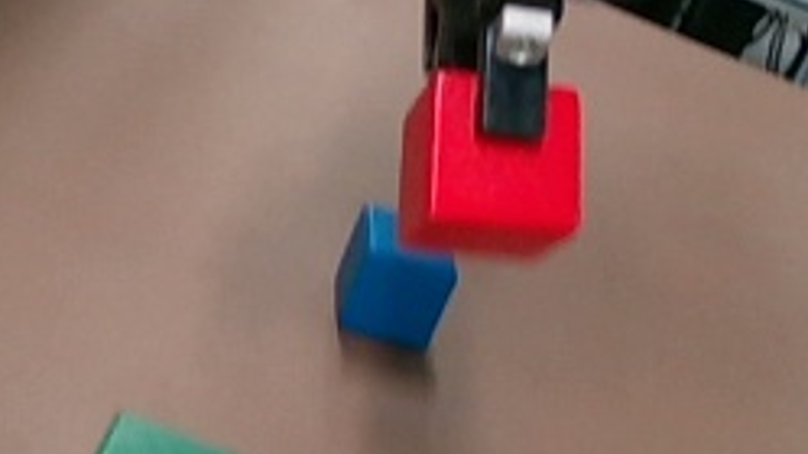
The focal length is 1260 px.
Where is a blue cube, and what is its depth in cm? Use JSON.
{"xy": [394, 290], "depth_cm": 62.6}
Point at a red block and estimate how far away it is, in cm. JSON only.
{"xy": [475, 192], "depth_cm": 46.4}
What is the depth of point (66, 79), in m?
0.777
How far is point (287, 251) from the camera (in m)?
0.689
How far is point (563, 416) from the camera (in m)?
0.638
